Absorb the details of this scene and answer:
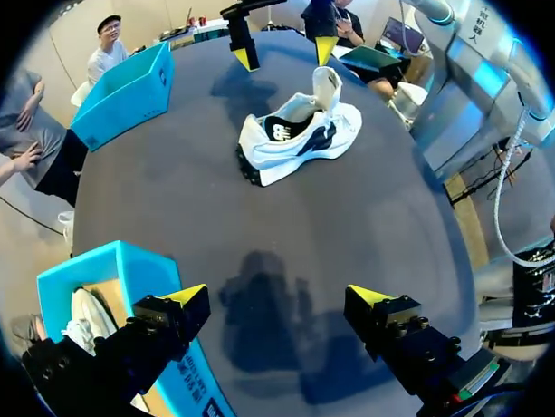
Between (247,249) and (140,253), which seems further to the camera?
(247,249)

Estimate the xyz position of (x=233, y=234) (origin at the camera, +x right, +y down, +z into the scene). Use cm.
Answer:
(-7.2, 4.2, 30.5)

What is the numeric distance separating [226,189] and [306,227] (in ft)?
0.510

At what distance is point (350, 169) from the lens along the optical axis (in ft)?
1.202

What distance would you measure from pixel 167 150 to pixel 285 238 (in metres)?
0.324

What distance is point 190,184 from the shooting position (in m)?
0.337

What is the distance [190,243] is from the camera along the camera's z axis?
0.295m

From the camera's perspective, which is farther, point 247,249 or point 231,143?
point 231,143

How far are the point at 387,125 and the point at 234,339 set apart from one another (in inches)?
23.95

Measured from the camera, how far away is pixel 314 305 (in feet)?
0.881

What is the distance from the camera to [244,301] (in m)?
0.266

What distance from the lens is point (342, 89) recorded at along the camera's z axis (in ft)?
1.599

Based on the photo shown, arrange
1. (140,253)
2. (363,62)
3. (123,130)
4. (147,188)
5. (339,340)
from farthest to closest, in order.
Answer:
(363,62) → (123,130) → (147,188) → (339,340) → (140,253)

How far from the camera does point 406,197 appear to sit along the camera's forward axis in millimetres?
352

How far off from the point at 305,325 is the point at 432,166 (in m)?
0.864

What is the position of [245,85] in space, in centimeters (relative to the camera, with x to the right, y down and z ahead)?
(-9.1, -35.5, 46.6)

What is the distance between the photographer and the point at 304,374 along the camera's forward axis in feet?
0.722

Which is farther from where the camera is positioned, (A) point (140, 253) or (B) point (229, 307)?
(B) point (229, 307)

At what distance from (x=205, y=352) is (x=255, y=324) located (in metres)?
0.101

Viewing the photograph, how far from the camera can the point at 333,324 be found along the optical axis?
10.08 inches

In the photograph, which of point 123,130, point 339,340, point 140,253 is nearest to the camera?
point 140,253

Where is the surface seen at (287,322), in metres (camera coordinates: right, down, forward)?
(0.015, 0.174, 0.256)

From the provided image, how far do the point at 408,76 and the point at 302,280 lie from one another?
294.9 cm
